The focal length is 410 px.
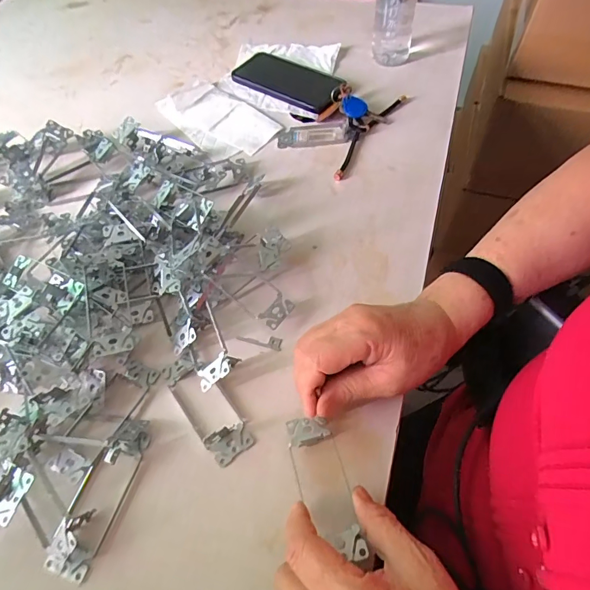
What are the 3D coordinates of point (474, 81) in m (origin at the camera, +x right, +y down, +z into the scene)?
(0.461, -0.547, 1.051)

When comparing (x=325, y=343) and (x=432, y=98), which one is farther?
(x=432, y=98)

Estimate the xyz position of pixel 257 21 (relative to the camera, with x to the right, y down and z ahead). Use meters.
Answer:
(-0.064, -0.466, 0.700)

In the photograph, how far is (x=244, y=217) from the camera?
0.47 m

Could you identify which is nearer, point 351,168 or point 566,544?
point 566,544

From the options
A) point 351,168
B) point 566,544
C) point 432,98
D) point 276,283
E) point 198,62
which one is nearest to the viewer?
point 566,544

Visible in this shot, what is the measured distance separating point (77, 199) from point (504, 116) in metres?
0.69

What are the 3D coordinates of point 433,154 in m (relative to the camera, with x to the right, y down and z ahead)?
(0.171, -0.173, 0.505)

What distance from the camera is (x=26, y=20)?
70.9 centimetres

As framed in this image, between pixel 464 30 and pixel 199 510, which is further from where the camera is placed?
pixel 464 30

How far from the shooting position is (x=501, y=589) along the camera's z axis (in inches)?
10.94

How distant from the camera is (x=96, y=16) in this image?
2.312 ft

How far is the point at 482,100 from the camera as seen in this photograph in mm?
1026

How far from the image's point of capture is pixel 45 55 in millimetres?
650

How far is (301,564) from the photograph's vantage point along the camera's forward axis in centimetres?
24.1

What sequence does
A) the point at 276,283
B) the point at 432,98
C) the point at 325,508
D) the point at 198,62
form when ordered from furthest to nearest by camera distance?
the point at 198,62
the point at 432,98
the point at 276,283
the point at 325,508

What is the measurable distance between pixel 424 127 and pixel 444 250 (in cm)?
59.2

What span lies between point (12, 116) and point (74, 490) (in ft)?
1.79

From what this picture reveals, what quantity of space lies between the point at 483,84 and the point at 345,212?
0.79 m

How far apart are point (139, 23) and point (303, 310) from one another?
615 mm

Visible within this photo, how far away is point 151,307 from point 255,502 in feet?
0.67

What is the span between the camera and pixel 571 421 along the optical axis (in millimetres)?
218

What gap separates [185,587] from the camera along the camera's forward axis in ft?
0.92
